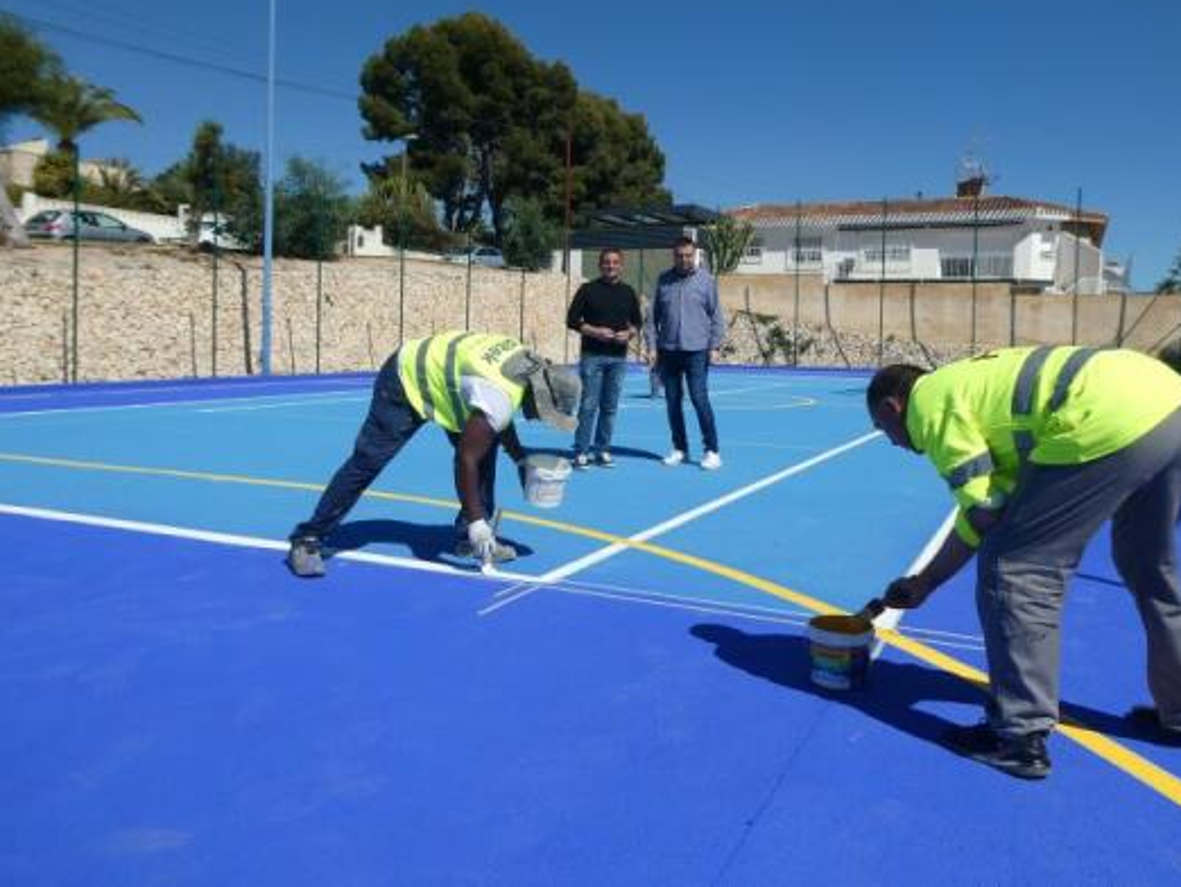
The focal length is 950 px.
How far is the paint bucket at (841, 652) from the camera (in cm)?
331.4
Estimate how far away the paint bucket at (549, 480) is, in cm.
435.2
